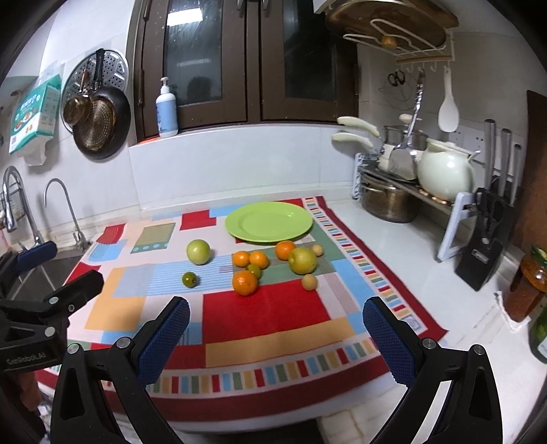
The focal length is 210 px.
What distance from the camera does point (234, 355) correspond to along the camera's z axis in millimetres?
237

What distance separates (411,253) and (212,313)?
0.440 m

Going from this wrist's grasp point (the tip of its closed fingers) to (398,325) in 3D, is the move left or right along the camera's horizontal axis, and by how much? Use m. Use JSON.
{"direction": "right", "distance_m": 0.053}

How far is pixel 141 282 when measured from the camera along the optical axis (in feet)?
1.147

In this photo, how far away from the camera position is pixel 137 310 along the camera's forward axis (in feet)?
0.947

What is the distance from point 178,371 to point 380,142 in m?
0.722

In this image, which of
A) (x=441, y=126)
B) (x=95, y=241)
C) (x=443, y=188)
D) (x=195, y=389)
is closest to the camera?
(x=195, y=389)

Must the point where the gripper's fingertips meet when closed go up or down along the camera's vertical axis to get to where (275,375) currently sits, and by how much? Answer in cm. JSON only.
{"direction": "down", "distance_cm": 13.3}

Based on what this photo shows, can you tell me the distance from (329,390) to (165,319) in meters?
0.212

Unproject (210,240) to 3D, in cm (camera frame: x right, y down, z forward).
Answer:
(-15.9, 1.3, 48.8)

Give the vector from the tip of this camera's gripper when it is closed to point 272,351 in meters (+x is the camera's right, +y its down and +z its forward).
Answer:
(-0.007, 0.115, 0.116)

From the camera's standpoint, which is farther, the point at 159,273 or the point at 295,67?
the point at 295,67

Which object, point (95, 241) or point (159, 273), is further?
point (95, 241)

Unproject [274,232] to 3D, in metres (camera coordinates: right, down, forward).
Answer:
(-0.005, -0.005, 0.505)

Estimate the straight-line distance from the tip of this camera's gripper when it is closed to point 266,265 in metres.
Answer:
0.258

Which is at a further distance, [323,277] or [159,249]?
[159,249]

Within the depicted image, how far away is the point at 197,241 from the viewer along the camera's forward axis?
0.393 meters

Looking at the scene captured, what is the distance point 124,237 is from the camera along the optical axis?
0.507 m

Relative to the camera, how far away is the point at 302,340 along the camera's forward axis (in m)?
0.258

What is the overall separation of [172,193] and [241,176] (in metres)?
0.222

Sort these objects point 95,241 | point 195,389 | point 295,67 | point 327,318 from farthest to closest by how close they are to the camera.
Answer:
point 295,67 > point 95,241 > point 327,318 > point 195,389

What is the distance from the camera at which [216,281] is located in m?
0.364

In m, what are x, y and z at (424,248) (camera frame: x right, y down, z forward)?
(0.370, 0.035, 0.435)

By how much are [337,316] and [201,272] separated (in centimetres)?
26.1

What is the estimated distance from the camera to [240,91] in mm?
535

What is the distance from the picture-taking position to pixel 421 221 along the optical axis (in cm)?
56.0

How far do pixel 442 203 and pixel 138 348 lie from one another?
1.741ft
